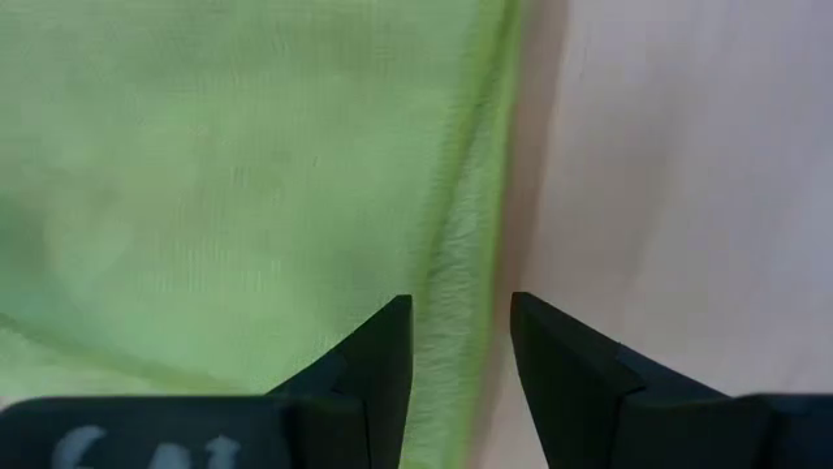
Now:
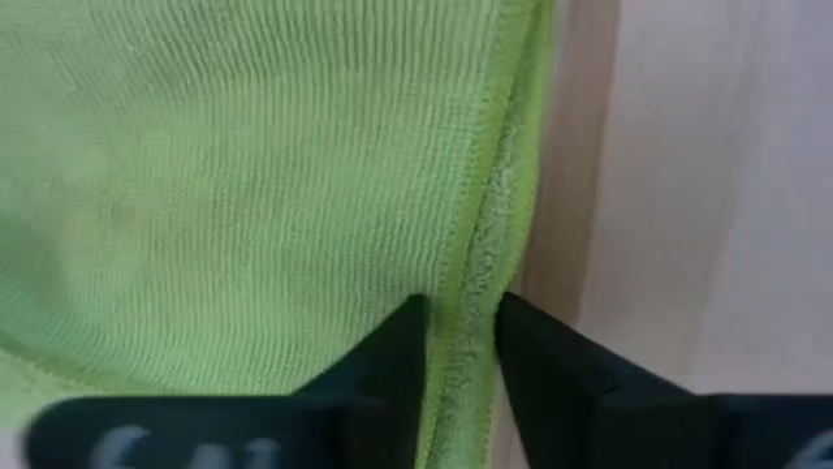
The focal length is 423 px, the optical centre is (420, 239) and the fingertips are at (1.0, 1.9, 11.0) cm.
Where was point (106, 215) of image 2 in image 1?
[95, 198]
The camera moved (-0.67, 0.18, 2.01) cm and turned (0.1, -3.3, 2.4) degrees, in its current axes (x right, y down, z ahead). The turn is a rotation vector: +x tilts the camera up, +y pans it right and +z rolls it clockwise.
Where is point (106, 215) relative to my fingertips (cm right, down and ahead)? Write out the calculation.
In image 1: (95, 198)
Lens distortion: small
Without the rotation = (95, 198) rotated by (-0.1, 3.3, -2.4) degrees = (131, 213)
Disparity in x = 131 - 106 = 25 px
Pixels from centre = 131 - 420 = -289 px
Depth = (focal length * move right - pixels from centre * move ahead) / disparity = (423 * (-0.67) - (-289) * 2.01) / 25 = (-283.41 - (-580.89)) / 25 = 297.48 / 25 = 11.9 cm
Right of the camera ~ -9.0 cm
Down from the camera ~ -0.7 cm
Offset = (right, down, depth) - fingertips = (-9.0, -0.7, 11.9) - (1.0, 1.9, 11.0) = (-10.0, -2.6, 0.9) cm
Between the fingers? no
